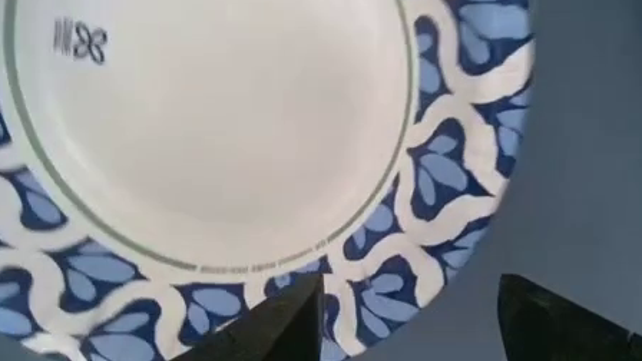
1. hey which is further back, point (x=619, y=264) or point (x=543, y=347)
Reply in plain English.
Point (x=619, y=264) lies farther out.
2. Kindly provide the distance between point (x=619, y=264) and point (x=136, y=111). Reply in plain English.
Best guess: 7.2 in.
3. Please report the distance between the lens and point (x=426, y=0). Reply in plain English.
That's 5.6 in.
